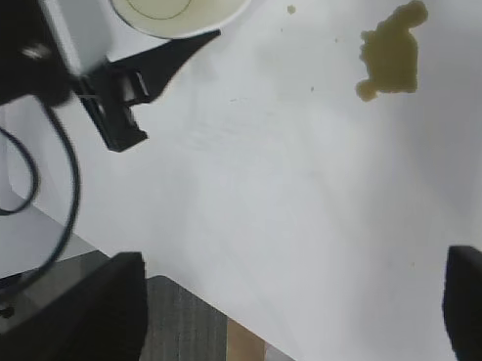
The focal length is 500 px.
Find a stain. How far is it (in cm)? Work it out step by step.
Pixel: (392, 50)
Opposite edges: (388, 92), (396, 8)
Size in the image = √((396 − 388)² + (92 − 8)²) = 84 px
Physical size ≈ 5.5 cm
Distance = focal length × physical size / size in the image = 500 × 5.5 / 84 = 32.7 cm
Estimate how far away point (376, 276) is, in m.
0.365
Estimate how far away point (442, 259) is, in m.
0.332
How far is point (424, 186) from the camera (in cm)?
33.5
